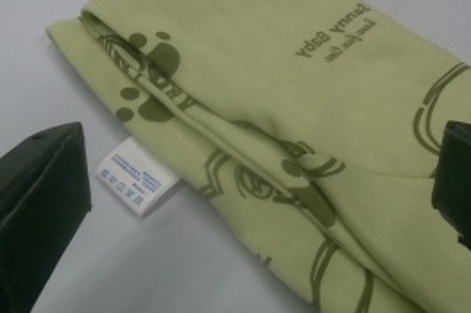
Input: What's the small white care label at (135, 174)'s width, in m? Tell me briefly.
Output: About 0.017 meters, judging by the image.
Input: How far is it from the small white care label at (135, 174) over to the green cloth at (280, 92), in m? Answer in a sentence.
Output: The distance is about 0.063 meters.
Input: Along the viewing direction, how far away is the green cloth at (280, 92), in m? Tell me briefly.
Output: About 0.152 meters from the camera.
